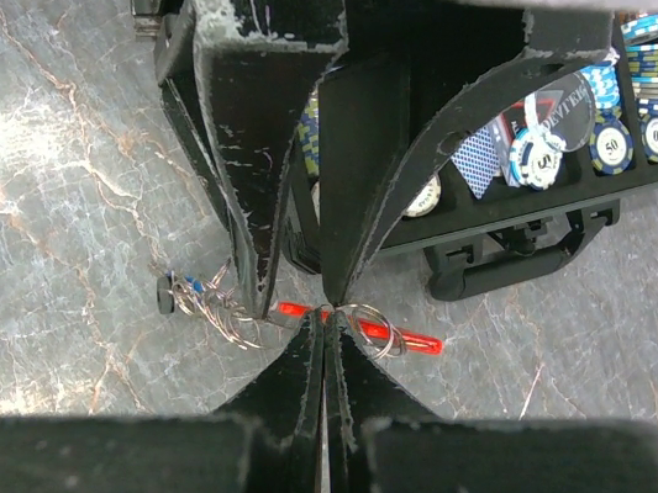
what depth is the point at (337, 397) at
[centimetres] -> About 8.7 cm
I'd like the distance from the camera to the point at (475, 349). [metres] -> About 0.411 m
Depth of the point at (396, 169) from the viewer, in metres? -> About 0.133 m
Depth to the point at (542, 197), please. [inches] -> About 14.4 in
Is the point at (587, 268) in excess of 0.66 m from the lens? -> No
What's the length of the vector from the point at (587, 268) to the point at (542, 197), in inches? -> About 4.6 in
